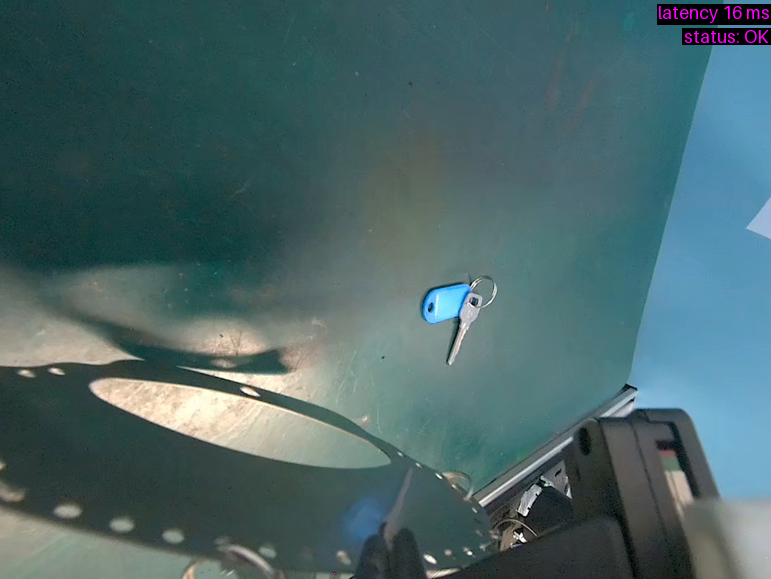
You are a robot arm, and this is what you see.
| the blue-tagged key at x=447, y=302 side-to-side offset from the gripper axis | Right by 4.5cm |
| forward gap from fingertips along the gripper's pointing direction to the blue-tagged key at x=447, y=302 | 19.8cm |
